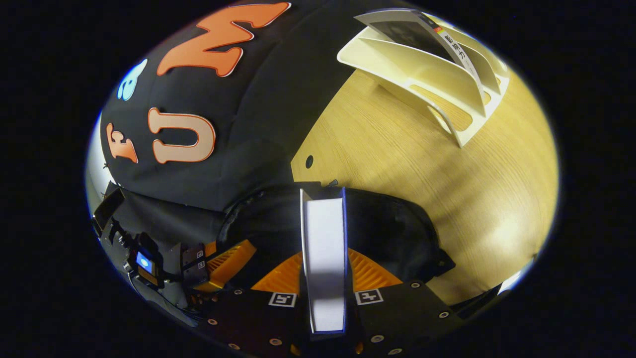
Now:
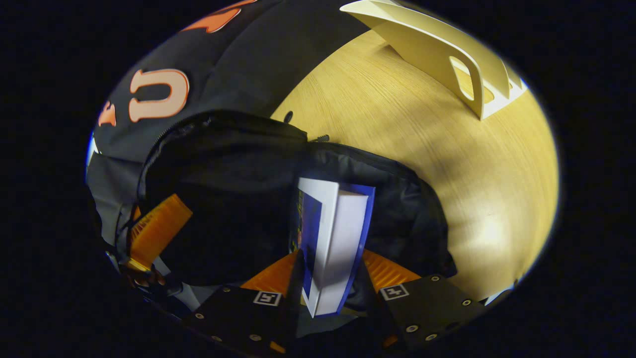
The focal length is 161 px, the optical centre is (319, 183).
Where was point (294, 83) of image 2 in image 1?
[309, 128]
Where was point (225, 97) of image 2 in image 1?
[250, 144]
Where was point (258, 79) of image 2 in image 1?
[277, 127]
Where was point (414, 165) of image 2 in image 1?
[414, 197]
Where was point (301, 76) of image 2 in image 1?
[314, 121]
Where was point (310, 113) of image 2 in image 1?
[328, 157]
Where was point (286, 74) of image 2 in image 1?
[301, 120]
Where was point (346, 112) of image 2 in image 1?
[358, 156]
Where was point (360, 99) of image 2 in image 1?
[368, 143]
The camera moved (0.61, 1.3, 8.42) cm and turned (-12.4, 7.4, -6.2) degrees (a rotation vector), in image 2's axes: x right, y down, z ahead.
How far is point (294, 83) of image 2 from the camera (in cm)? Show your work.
Same point in image 1: (309, 128)
Lens distortion: too large to triangulate
Depth by eye ≈ 47.6 cm
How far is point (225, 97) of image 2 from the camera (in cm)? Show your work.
Same point in image 1: (250, 144)
Lens distortion: too large to triangulate
Depth by eye ≈ 41.8 cm
